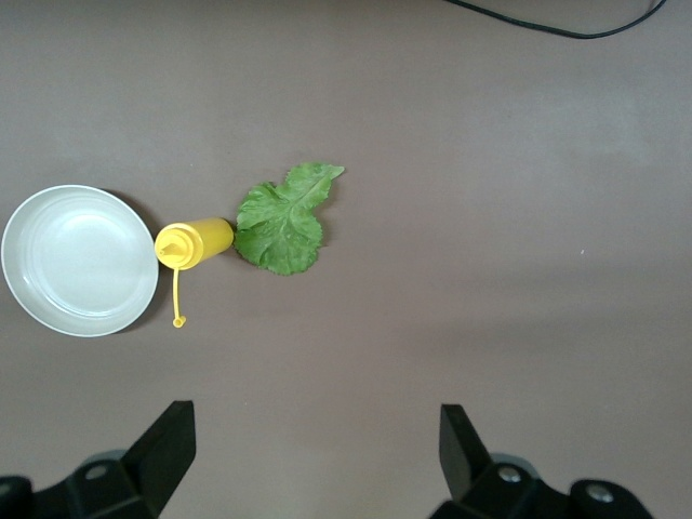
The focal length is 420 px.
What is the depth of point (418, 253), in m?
0.561
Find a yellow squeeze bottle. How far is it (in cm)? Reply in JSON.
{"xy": [186, 243], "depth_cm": 40.5}
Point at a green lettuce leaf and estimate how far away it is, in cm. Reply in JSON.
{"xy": [279, 231], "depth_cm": 53.9}
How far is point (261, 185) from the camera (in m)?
0.531
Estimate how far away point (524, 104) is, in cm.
53.2
